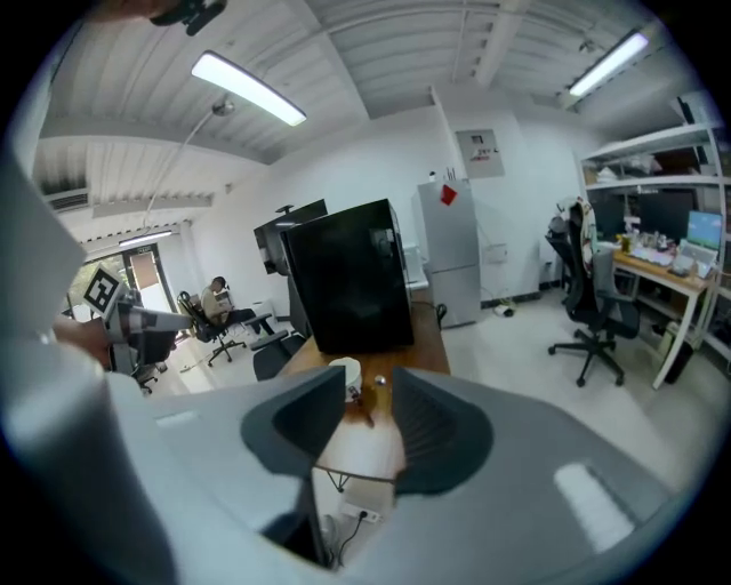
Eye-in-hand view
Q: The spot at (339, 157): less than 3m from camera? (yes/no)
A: yes
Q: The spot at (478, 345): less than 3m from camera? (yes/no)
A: yes
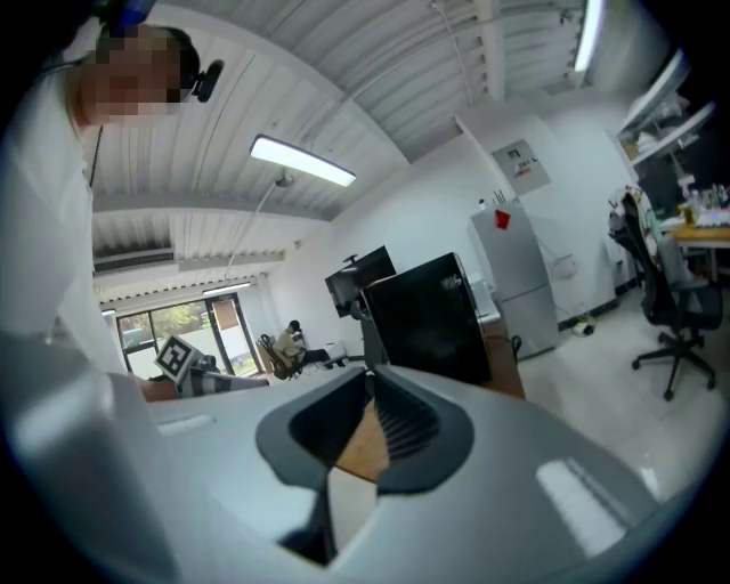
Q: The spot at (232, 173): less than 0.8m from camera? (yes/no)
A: no
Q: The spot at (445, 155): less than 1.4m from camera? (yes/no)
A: no
